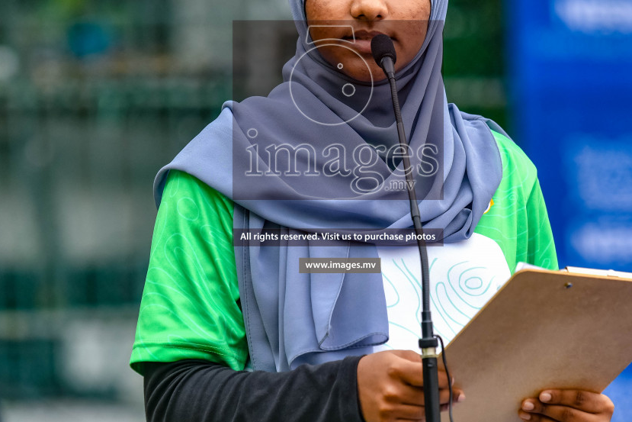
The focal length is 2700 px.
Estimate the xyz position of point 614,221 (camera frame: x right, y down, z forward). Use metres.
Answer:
(1.35, 0.05, 12.26)

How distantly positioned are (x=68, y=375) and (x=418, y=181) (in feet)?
32.3

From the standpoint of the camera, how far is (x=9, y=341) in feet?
42.8

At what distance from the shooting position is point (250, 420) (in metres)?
3.06

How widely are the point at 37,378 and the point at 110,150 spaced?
127cm

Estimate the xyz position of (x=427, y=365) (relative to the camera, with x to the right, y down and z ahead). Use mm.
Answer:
(118, 164, 2879)

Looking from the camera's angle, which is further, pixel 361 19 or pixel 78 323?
pixel 78 323

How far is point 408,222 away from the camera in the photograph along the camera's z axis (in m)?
3.28

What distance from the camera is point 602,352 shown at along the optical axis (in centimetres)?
314

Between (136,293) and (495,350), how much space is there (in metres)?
10.4

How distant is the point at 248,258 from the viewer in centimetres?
327

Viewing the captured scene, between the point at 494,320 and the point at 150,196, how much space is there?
10.5m

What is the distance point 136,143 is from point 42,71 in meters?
0.63

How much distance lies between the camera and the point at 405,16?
3354 millimetres

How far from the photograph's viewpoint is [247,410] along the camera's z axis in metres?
3.06

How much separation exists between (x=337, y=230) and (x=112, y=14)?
1039cm

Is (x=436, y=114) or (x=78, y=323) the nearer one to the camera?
(x=436, y=114)

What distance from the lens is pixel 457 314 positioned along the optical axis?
10.9 feet

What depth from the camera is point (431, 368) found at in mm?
2877

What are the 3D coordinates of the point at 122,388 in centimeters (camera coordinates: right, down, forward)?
(-93, 85, 1295)
